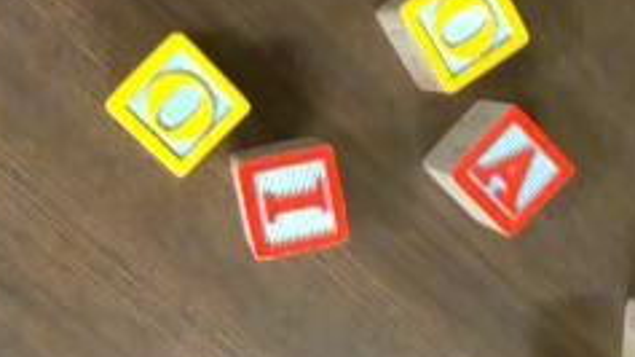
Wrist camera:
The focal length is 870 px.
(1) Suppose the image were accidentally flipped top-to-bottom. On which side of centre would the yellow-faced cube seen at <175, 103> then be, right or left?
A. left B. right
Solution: A. left
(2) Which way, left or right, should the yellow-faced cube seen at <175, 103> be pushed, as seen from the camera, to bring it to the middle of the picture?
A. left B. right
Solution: B. right
